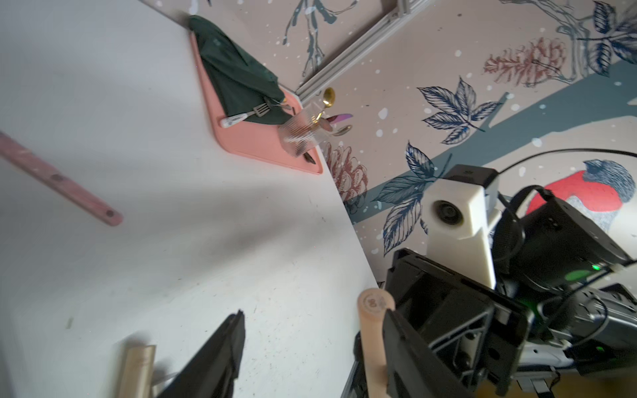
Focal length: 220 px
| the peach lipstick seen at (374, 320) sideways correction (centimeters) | right: 3 |
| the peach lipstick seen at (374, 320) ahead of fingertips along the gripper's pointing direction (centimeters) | 1 |
